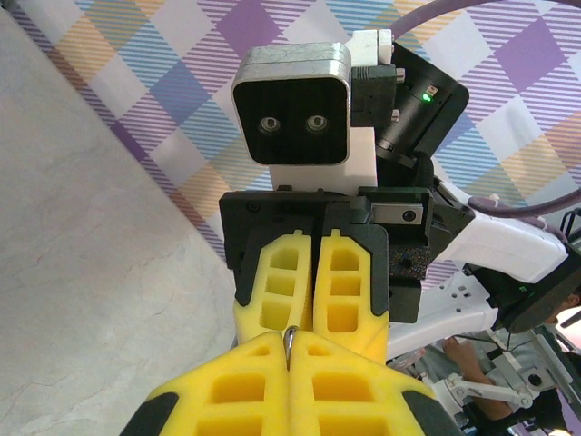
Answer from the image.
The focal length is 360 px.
- the spot at [64, 108] distance from lens: 55.0 centimeters
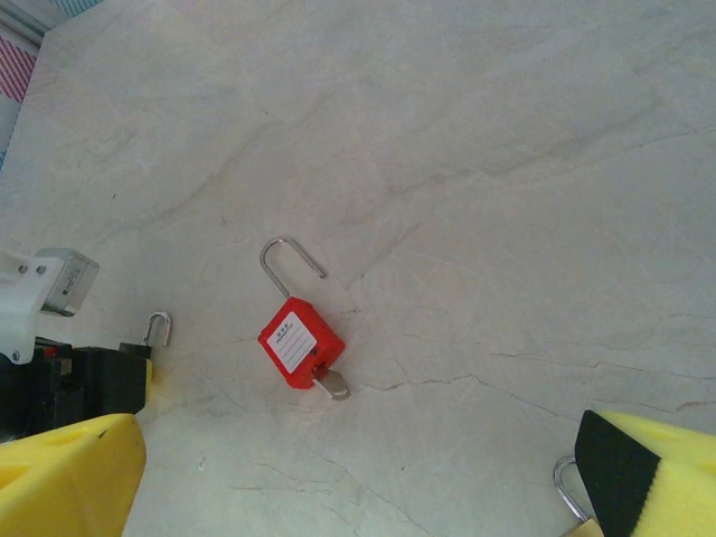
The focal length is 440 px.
- the spot at [107, 159] distance from lens: 48.9 centimeters
